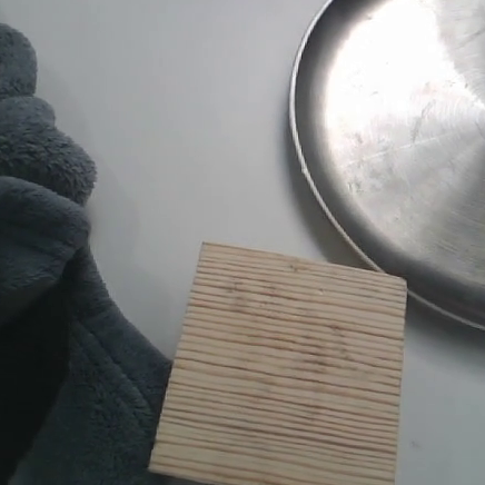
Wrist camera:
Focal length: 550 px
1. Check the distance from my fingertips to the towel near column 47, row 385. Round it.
Roughly 5 cm.
